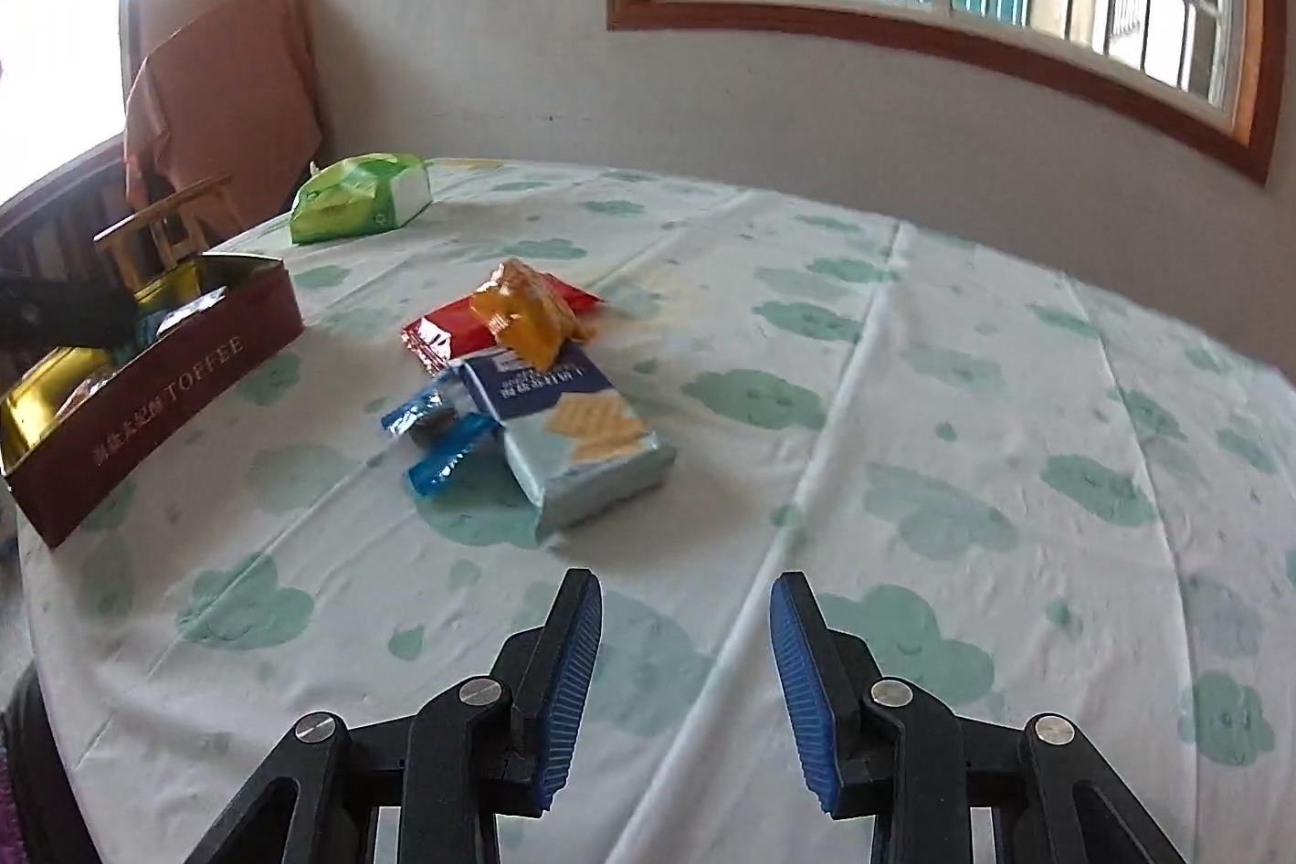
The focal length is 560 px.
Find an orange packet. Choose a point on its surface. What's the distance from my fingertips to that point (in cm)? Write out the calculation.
Where the fingertips would meet: at (686, 595), depth ≈ 12.9 cm
Orange packet: at (525, 315), depth ≈ 24.8 cm
Ahead = object depth − fingertip depth = 24.8 − 12.9 = 11.9 cm
Right of the fingertips ≈ -7.3 cm
Down from the fingertips ≈ -9.4 cm
Distance = √(ahead² + right² + down²) = √(11.9² + (-7.3)² + (-9.4)²) = 16.8 cm
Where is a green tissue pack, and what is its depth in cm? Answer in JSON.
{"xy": [361, 196], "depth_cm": 43.8}
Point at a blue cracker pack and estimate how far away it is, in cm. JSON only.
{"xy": [580, 434], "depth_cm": 21.2}
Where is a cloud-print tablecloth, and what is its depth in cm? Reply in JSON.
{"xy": [1000, 461], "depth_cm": 23.2}
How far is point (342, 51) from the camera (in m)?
1.500
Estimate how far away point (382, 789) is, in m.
0.062
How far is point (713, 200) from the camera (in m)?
0.529
